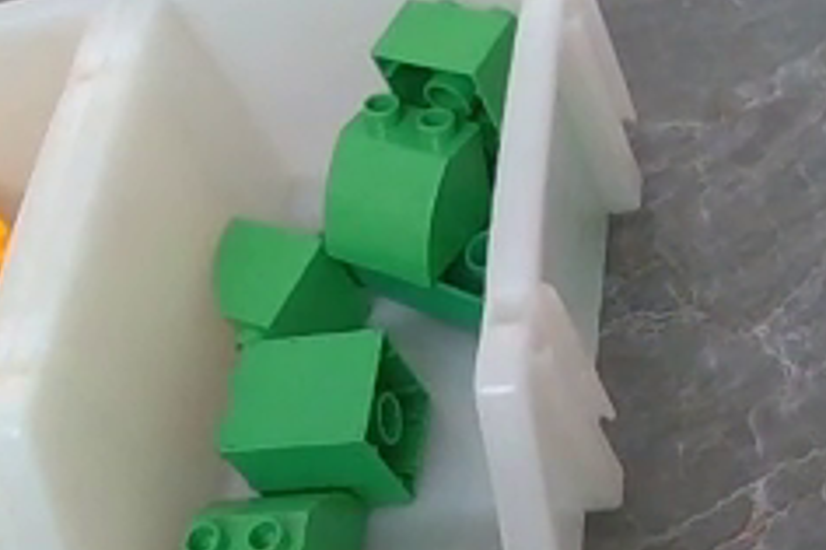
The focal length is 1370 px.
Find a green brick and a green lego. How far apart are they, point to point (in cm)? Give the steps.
Green brick: at (281, 285), depth ≈ 34.5 cm
Green lego: at (327, 408), depth ≈ 31.8 cm
Offset across the image ≈ 3.6 cm
Depth offset = 34.5 − 31.8 = 2.7 cm
Total distance = √(offset across the image² + depth offset²) = √(3.6² + 2.7²) = 4.5 cm
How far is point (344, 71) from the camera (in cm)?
35.5
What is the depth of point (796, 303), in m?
0.340
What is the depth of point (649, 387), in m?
0.340
